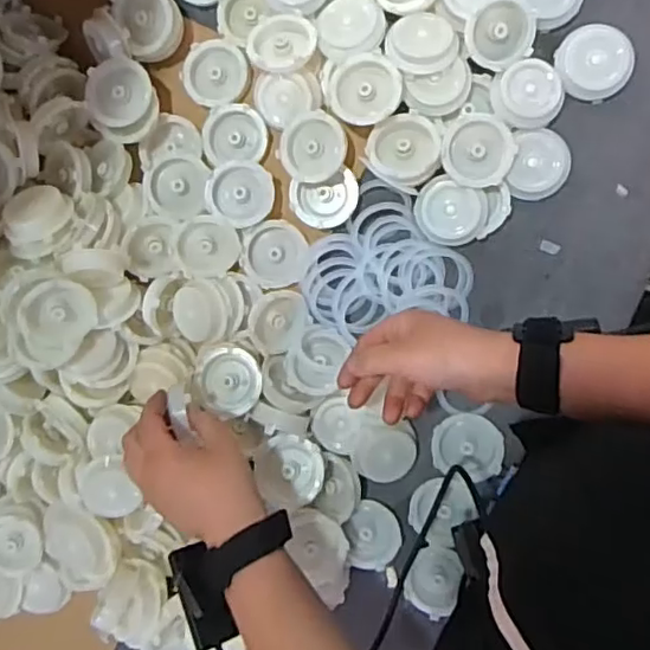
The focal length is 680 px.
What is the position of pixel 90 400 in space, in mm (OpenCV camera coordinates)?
(-203, 64, 590)

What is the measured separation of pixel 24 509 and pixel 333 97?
1.523 ft

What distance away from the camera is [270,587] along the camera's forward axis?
468 mm

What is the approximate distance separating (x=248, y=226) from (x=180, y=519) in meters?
0.237

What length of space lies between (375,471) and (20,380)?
32.1cm

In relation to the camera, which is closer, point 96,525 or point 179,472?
point 179,472

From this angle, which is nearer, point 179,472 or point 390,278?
point 179,472

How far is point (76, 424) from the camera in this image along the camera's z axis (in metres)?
0.590

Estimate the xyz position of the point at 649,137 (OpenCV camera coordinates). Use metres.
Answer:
(0.265, -0.153, 0.548)

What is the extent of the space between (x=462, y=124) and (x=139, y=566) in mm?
462

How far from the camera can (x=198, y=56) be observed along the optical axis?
1.879ft

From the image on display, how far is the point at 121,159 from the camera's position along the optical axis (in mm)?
574

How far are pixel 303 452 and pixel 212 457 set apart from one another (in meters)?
0.107

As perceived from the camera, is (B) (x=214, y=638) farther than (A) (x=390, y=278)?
No

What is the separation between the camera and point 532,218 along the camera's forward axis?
574mm

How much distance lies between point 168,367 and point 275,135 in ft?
0.739

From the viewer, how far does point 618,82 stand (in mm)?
528

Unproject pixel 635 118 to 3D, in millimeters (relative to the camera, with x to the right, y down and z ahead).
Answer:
(254, -169, 548)

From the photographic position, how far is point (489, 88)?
547 millimetres

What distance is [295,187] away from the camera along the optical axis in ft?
1.897

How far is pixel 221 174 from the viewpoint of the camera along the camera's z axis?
572mm
